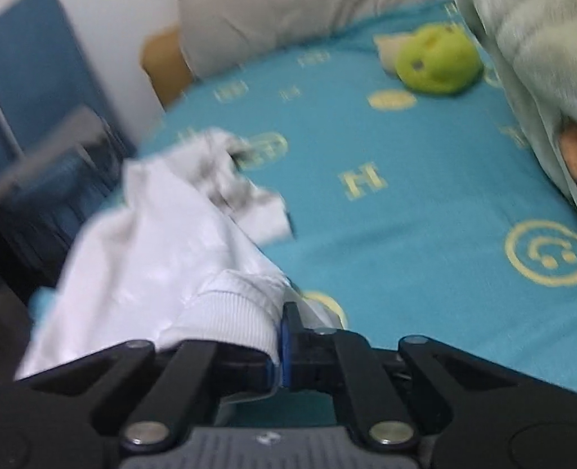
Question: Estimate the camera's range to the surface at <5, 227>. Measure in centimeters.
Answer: 92.2

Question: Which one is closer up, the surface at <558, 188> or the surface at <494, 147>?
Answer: surface at <558, 188>

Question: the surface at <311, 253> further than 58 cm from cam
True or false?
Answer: False

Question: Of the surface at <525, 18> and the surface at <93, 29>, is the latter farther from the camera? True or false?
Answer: True

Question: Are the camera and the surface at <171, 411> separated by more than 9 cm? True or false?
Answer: False

